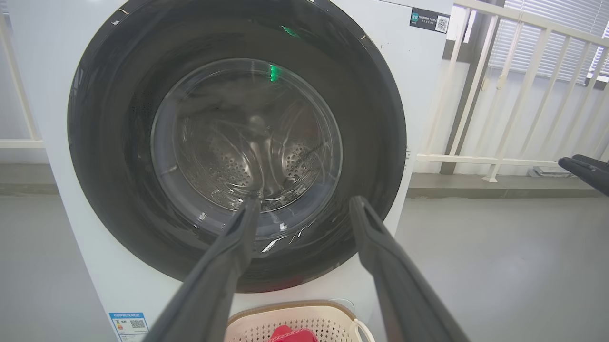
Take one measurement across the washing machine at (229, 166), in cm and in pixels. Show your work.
Physical size ≈ 56.3 cm
Endpoints: (51, 166), (412, 166)
Apparent size = 412 - 51 = 361 px
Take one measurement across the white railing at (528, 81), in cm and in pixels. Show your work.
Physical size ≈ 85.9 cm
Endpoints: (509, 164), (544, 18)
Apparent size = sqrt((544 - 509)^2 + (164 - 18)^2) = 150 px
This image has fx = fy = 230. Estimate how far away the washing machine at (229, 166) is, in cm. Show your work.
Depth = focal length * physical size / apparent size = 230 * 56.3 / 361 = 35.9 cm
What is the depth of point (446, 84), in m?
1.308
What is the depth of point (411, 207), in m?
1.217
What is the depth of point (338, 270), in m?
0.477
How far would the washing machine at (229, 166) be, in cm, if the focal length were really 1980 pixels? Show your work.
Depth = focal length * physical size / apparent size = 1980 * 56.3 / 361 = 308.8 cm
